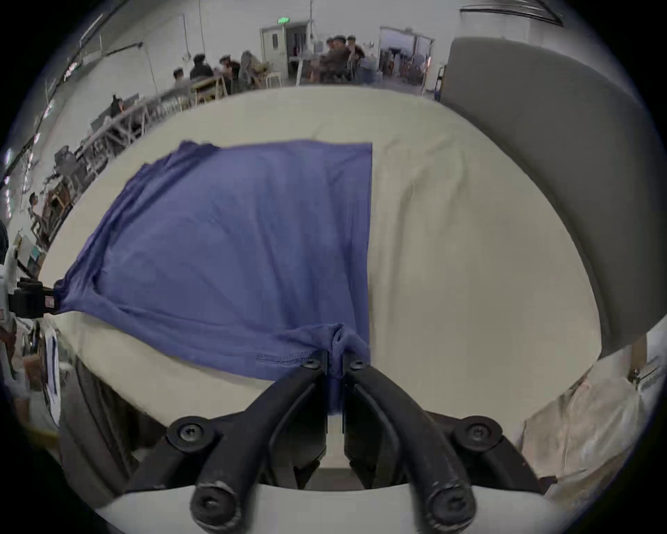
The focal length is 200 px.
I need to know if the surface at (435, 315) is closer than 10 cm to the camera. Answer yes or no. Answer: no
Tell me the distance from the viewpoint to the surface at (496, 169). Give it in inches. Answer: Estimated at 13.9 in.
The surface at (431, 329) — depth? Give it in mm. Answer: That's 168 mm.
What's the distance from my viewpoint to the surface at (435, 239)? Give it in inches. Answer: 8.4 in, roughly.
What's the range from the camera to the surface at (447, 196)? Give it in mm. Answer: 262 mm.
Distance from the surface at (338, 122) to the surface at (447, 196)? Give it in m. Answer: They're about 0.334 m apart.
